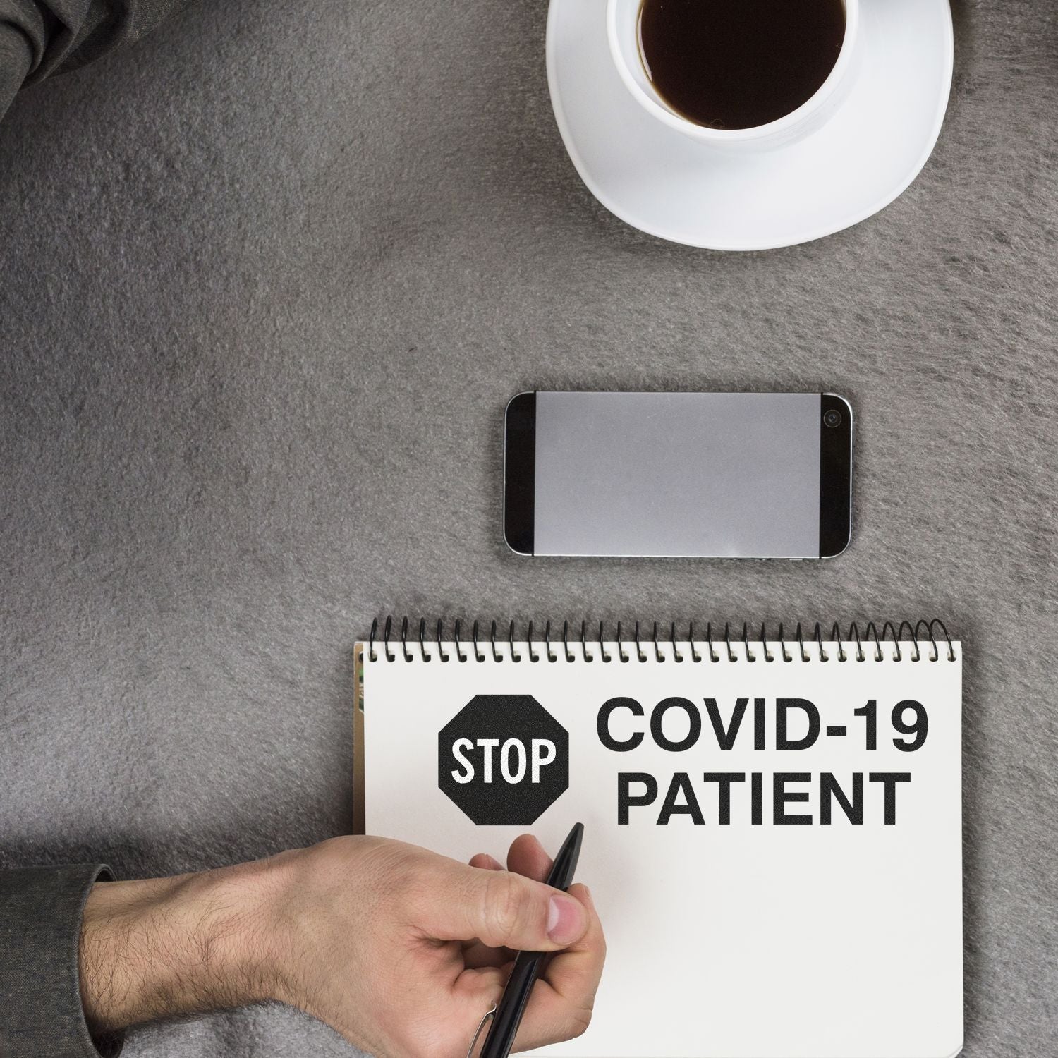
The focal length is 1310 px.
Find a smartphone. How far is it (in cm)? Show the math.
Position in the image: (678, 475)
Opposite edges: (503, 472), (850, 478)
Size in the image = sqrt((850 - 503)^2 + (478 - 472)^2) = 347 px
True size: about 12.4 cm
Distance from the camera = focal length * true size / size in the image = 1310 * 12.4 / 347 = 46.8 cm
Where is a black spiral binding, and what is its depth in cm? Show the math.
Position in the image: (693, 655)
Opposite edges: (367, 647), (951, 642)
Size in the image = sqrt((951 - 367)^2 + (647 - 642)^2) = 584 px
True size: about 20.9 cm
Distance from the camera = focal length * true size / size in the image = 1310 * 20.9 / 584 = 46.9 cm
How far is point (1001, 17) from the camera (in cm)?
46.5
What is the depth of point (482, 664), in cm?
47.2
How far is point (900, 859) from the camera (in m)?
0.470
